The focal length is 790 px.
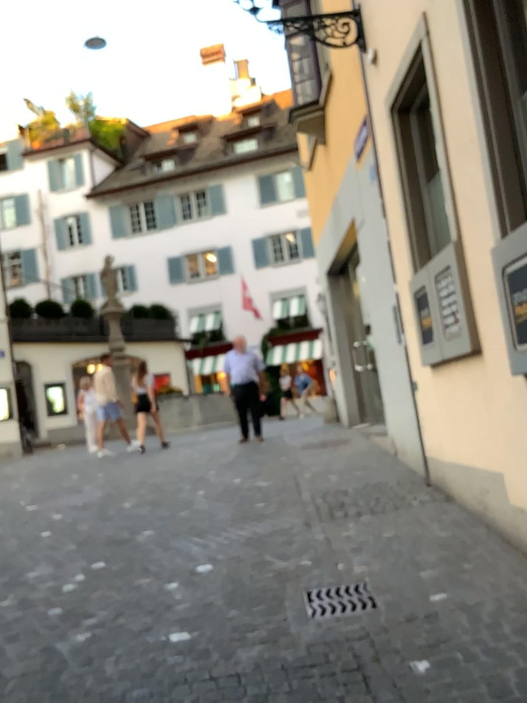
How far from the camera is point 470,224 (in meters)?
4.66

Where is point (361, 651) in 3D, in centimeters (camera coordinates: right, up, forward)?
(44, -136, 359)

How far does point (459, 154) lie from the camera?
15.2ft

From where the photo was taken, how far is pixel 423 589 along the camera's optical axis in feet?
14.1

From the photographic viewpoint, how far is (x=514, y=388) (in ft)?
14.3

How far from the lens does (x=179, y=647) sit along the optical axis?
12.5 ft

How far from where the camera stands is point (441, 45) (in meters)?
4.67

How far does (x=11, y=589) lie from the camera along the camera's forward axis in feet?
16.0

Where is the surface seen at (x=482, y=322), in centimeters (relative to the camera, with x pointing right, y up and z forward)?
(131, 17, 472)

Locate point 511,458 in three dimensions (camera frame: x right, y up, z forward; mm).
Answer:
(1441, -618, 4586)

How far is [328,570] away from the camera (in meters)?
4.85

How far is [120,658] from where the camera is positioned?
12.2ft
